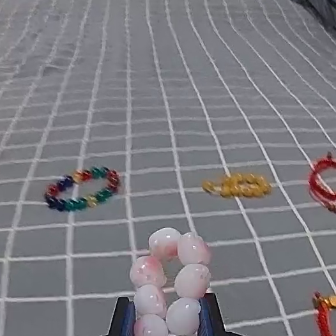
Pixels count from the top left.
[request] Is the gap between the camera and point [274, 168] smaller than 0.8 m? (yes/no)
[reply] Yes
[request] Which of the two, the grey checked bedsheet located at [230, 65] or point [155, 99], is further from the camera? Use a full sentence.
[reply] Of the grey checked bedsheet located at [230, 65] and point [155, 99], the one with the larger depth is the grey checked bedsheet located at [230, 65].
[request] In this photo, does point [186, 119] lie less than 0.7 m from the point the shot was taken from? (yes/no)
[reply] Yes
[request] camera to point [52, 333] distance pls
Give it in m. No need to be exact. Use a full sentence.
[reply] Relative to the camera, point [52, 333] sits at a depth of 0.24 m.
